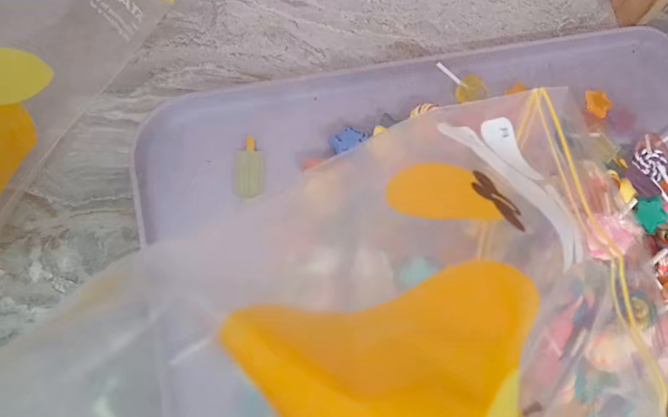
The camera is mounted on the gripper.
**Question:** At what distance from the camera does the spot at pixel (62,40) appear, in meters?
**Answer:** The camera is 0.313 meters from the spot at pixel (62,40).

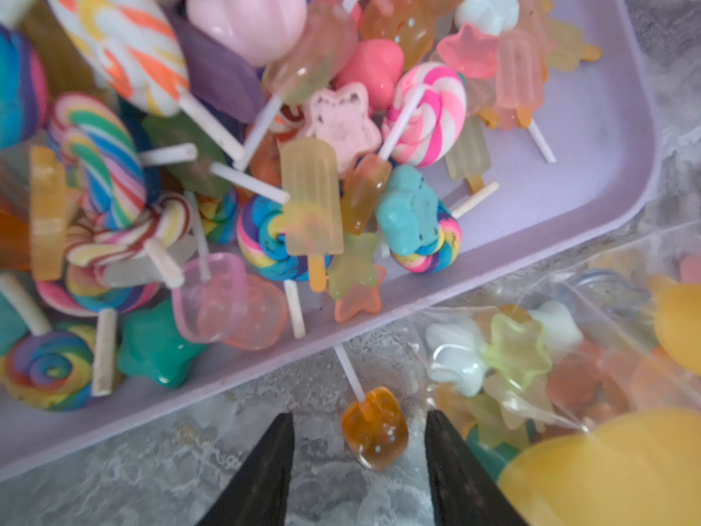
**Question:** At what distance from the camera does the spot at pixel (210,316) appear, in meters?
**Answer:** The camera is 0.082 meters from the spot at pixel (210,316).

